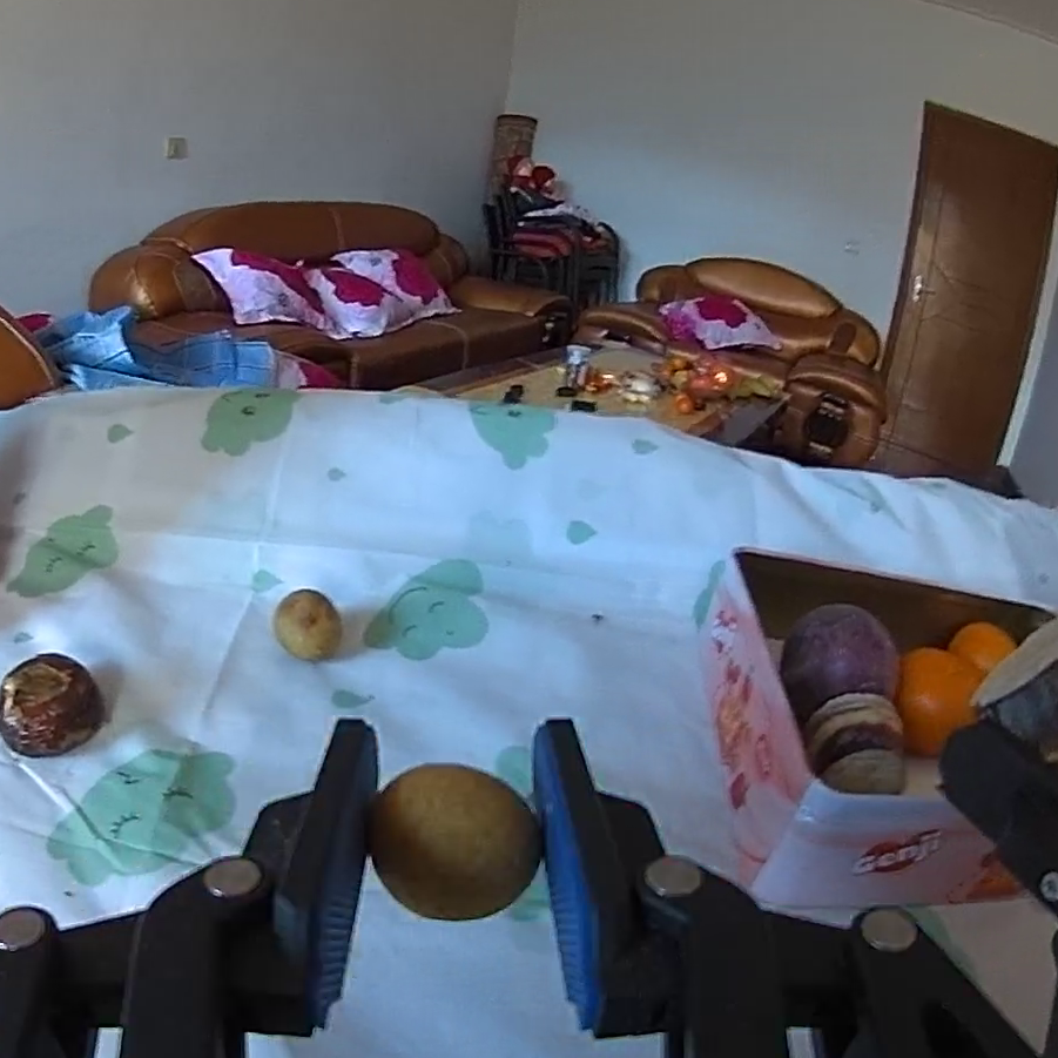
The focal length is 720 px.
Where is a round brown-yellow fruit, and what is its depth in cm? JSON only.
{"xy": [455, 840], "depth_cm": 9.9}
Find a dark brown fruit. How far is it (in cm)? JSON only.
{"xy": [48, 706], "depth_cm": 20.4}
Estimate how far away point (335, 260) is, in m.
2.821
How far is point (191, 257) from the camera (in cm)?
228.8
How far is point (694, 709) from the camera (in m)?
0.273
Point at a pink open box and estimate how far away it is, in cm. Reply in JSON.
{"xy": [756, 738], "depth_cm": 21.6}
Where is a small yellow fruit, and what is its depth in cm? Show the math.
Location: (305, 626)
Endpoints: (281, 600), (336, 654)
Size in pixels = √((336 - 281)² + (654 - 600)²) = 77 px
Real size ≈ 3.0 cm
Distance = focal length · real size / size in pixels = 720 · 3.0 / 77 = 28.1 cm
